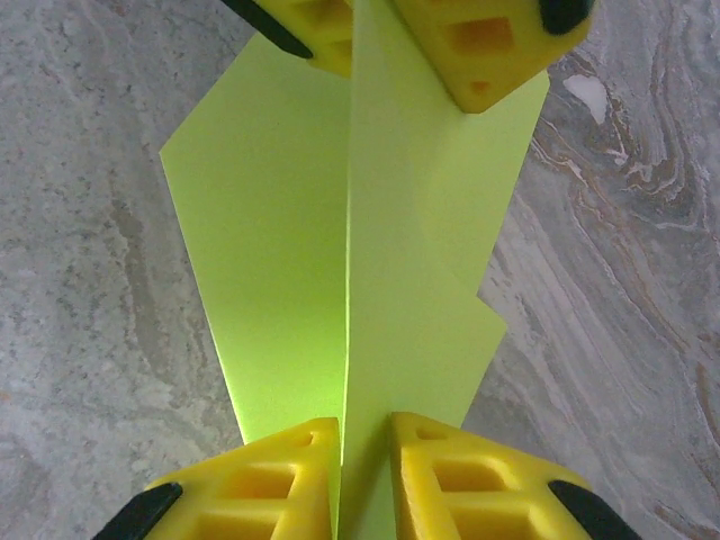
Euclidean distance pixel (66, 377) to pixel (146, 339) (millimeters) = 18
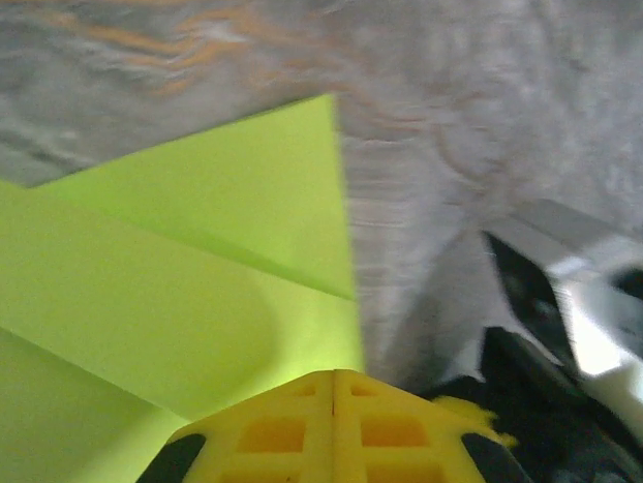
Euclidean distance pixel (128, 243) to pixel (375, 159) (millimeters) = 70
